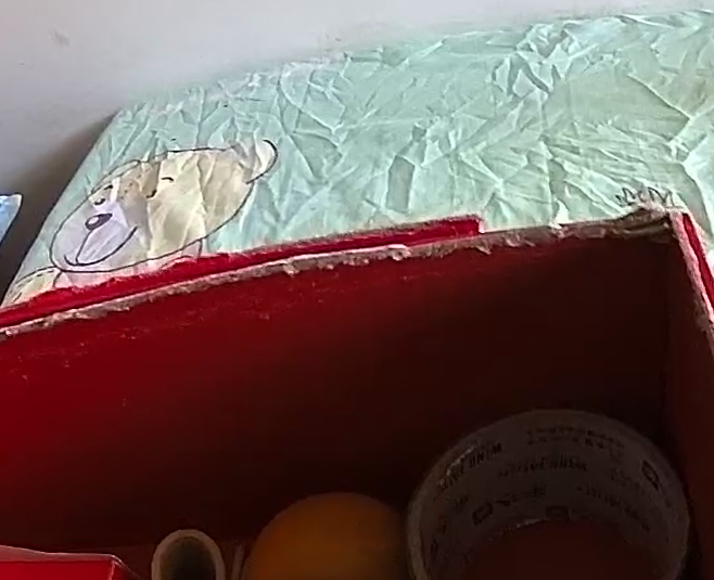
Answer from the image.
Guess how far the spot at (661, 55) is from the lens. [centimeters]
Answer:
Looks like 50.4 cm.
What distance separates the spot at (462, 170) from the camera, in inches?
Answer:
That's 17.8 in.
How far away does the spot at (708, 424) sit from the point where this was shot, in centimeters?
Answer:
Around 16.6 cm.
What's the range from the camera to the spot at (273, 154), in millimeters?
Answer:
It's roughly 517 mm from the lens.
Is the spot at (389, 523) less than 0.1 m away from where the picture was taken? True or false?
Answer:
false
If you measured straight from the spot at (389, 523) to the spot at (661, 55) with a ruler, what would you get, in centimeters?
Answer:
Around 40.3 cm.
